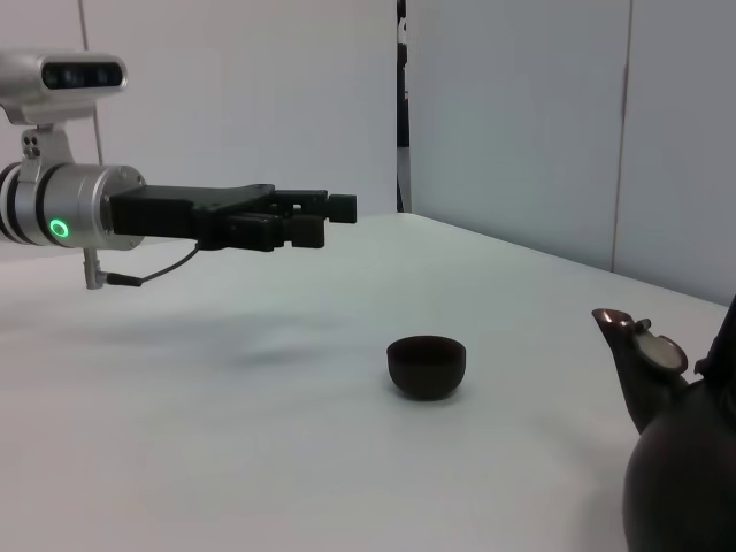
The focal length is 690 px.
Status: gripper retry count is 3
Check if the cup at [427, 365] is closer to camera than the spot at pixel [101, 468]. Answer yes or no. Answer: no
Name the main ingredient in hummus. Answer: Chickpeas
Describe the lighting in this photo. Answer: The lighting is bright and diffuse, with soft shadows on the white surface.
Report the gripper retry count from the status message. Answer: The gripper retry count is 3.
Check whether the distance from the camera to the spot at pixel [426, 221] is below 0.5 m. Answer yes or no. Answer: no
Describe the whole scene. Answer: A silver and black robot arm with a gripper reaches in from the left over a white table. A small dark cup sits near the middle, and a dark vessel with a spout is partly visible at the right. Pale panels stand behind the table.
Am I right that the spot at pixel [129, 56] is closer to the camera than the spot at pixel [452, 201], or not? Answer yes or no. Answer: yes
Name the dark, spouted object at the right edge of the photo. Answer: A teapot or kettle
